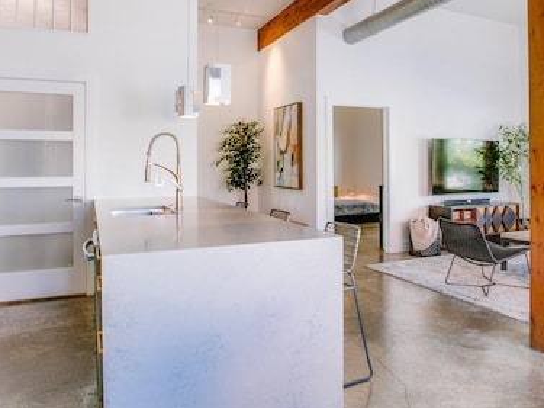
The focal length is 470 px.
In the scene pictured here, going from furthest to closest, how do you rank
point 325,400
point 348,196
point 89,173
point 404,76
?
point 348,196
point 404,76
point 89,173
point 325,400

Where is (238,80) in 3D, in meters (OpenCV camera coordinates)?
(-0.55, -2.13, 8.16)

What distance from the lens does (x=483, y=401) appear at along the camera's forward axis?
2.49 m

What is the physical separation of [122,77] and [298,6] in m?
3.07

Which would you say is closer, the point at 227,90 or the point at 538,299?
the point at 538,299

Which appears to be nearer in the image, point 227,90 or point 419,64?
point 227,90

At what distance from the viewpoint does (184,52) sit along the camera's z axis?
5010 mm

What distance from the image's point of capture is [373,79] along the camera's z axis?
21.7ft

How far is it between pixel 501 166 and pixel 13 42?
6.73m

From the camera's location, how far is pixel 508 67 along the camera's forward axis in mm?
7559

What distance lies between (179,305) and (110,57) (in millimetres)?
3607

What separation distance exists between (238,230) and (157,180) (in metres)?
2.66

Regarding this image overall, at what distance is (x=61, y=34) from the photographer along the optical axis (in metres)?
4.64

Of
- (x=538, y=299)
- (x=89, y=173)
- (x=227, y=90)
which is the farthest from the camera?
(x=89, y=173)

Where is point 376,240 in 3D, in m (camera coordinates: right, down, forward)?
(1.74, 0.59, 7.77)

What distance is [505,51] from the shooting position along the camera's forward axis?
296 inches

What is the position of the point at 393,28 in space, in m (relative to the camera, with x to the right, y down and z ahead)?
(1.80, -2.59, 6.69)

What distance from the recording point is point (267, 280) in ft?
6.77

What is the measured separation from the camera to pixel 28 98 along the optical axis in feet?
15.2

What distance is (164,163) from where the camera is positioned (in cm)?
503

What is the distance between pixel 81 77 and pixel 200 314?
11.6 ft

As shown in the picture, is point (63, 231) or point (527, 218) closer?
point (63, 231)

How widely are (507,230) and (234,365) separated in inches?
243
